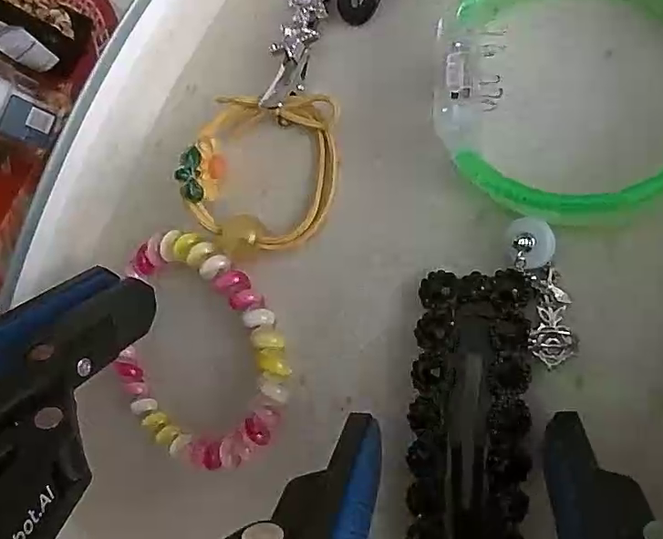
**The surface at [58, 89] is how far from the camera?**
58.7 centimetres

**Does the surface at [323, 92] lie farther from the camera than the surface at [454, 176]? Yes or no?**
yes

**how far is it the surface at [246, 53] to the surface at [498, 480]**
15.9 centimetres

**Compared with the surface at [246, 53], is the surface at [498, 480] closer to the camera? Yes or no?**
yes

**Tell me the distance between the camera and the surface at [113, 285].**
17.4 centimetres

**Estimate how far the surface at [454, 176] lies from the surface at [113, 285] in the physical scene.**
11.2 centimetres

